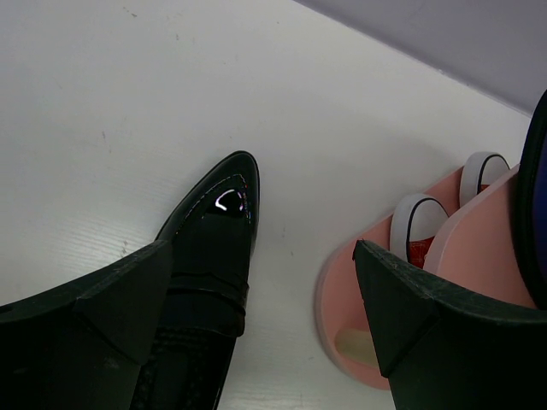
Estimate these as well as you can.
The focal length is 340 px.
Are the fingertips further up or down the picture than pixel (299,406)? up
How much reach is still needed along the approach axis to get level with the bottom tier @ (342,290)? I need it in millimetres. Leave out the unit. 83
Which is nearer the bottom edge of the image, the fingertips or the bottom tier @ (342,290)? the bottom tier @ (342,290)
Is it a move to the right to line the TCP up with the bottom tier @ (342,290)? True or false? true
